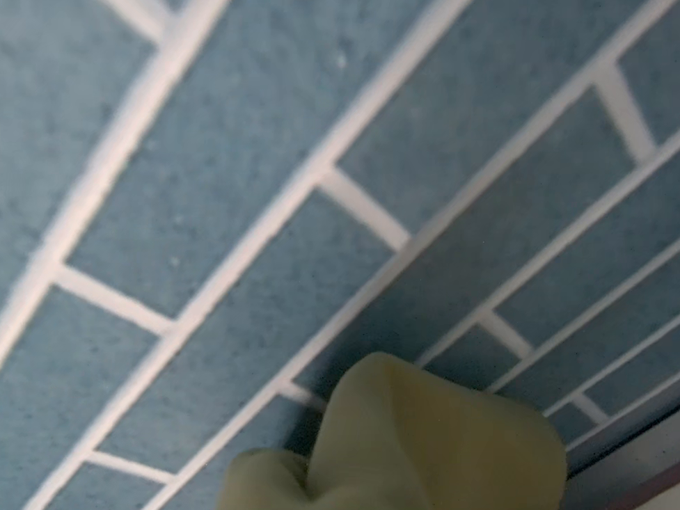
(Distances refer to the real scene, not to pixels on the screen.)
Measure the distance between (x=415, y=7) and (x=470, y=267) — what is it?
0.247 feet

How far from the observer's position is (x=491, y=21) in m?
0.120

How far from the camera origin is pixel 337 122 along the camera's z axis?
121 mm

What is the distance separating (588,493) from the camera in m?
0.247

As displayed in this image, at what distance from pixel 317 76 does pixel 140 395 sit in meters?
0.107

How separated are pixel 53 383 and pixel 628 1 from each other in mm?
181

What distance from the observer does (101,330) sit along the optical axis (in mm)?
130

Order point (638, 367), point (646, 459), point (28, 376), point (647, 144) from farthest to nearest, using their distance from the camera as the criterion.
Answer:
point (646, 459) → point (638, 367) → point (647, 144) → point (28, 376)

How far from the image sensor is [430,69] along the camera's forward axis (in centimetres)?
12.1

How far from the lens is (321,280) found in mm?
144

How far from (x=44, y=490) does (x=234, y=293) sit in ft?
0.360

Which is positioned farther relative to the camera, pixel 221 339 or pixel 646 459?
pixel 646 459

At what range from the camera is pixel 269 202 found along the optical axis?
0.126 m

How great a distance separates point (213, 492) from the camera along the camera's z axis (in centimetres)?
18.5

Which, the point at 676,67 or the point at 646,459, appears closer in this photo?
the point at 676,67

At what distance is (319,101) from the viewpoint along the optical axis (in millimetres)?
117

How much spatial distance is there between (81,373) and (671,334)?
229mm

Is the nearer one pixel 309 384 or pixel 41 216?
pixel 41 216

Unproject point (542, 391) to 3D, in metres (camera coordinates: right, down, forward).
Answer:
(0.085, 0.056, 0.209)

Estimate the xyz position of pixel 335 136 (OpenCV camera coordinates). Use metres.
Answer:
(-0.002, -0.027, 0.122)

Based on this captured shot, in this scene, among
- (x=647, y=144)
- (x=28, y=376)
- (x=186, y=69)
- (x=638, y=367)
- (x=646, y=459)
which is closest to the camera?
(x=186, y=69)

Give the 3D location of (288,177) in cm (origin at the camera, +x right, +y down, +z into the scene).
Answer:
(-1.4, -1.8, 12.4)

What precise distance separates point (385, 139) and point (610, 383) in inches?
6.40
